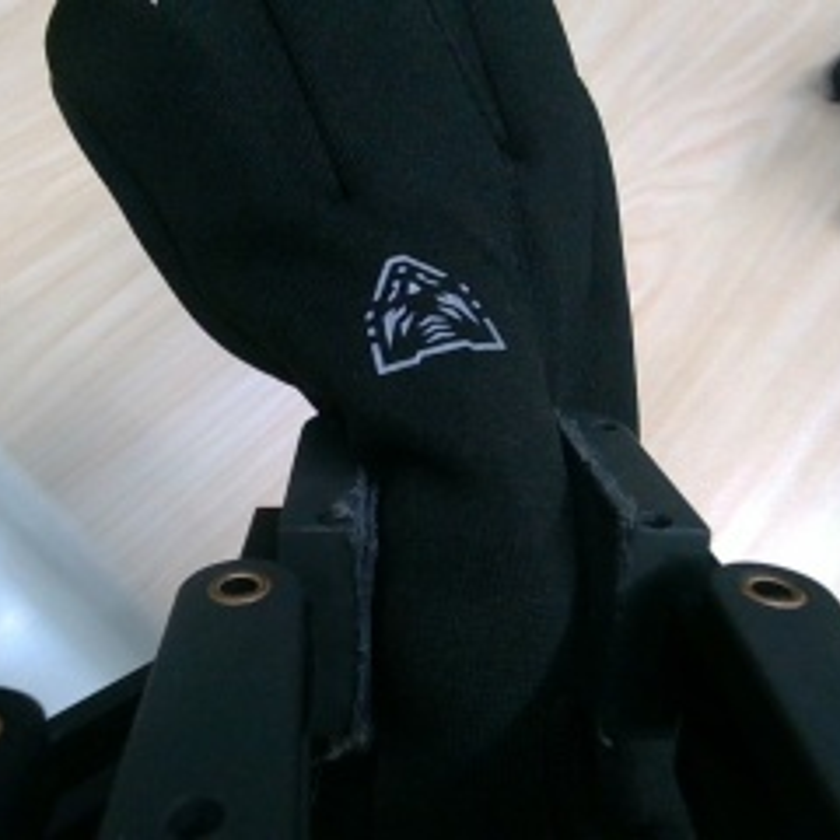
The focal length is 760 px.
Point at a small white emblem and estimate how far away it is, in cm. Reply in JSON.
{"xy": [432, 316], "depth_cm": 8.6}
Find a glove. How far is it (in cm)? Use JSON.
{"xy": [351, 194], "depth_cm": 9.1}
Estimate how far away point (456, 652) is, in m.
0.081
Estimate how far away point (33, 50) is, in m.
0.320
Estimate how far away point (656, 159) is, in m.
0.350
